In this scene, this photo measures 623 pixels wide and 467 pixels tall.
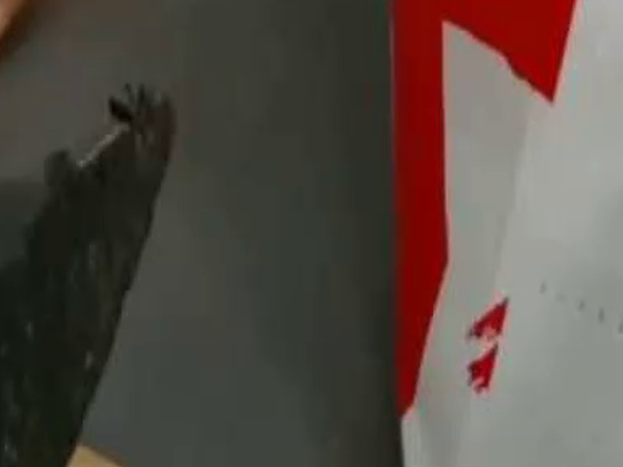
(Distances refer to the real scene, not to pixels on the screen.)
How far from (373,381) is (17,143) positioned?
0.594ft

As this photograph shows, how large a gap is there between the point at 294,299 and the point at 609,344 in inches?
6.35

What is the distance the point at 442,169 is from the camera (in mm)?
209

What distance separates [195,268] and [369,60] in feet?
0.521

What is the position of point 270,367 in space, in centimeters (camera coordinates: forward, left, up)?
(30.5, 1.4, -3.7)

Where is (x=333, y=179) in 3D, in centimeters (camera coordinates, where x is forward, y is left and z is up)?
(37.6, -1.1, 1.9)

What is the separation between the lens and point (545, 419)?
0.657ft

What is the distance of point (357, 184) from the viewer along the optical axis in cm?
37.6

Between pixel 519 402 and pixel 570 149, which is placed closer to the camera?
pixel 570 149

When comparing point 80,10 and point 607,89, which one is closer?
point 607,89

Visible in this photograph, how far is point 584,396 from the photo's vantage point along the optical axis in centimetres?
19.3

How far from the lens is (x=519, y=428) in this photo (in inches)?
8.07

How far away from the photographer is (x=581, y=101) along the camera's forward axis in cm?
17.0

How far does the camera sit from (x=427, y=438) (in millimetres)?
238

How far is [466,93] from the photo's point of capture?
0.195 m

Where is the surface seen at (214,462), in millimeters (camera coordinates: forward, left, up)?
(279, 31, -57)

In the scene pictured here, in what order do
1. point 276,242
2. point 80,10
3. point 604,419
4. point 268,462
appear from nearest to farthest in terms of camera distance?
point 604,419
point 268,462
point 276,242
point 80,10

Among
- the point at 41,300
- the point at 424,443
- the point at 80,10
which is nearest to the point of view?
the point at 41,300

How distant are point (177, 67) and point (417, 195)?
0.224 meters

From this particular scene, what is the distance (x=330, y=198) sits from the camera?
0.367 meters

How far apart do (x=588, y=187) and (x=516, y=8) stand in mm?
35

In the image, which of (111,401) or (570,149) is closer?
(570,149)

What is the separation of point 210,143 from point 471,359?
0.206m
